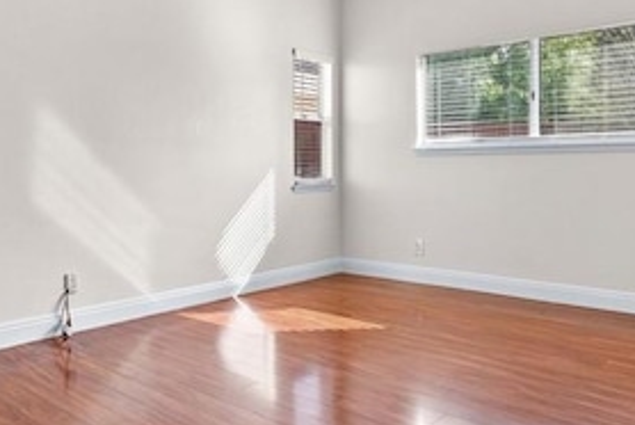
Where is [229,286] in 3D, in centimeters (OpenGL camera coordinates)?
(-72, -57, -501)

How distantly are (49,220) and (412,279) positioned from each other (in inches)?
128

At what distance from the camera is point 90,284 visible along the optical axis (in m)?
3.91

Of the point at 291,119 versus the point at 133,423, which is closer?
the point at 133,423

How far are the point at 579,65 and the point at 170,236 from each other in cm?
322

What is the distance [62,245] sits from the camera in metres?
3.72

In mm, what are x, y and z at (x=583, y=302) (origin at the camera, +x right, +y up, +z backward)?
(1861, -624, -4912)

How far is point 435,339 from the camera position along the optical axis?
3.93 metres

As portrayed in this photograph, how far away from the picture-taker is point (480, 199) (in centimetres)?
534

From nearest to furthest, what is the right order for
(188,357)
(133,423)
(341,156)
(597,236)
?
(133,423), (188,357), (597,236), (341,156)

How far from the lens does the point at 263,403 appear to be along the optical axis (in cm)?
281

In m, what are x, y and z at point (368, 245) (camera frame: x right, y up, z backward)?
(0.44, -0.29, -6.06)

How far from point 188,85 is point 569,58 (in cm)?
282

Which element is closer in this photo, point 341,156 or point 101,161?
point 101,161

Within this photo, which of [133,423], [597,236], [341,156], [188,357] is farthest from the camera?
[341,156]

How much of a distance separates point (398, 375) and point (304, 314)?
134cm

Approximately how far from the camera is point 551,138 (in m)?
5.00

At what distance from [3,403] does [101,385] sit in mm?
444

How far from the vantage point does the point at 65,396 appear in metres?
2.78

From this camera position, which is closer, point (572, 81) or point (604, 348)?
point (604, 348)

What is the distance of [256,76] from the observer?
5.18 m

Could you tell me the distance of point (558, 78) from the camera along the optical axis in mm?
4964

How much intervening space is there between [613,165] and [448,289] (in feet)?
5.12
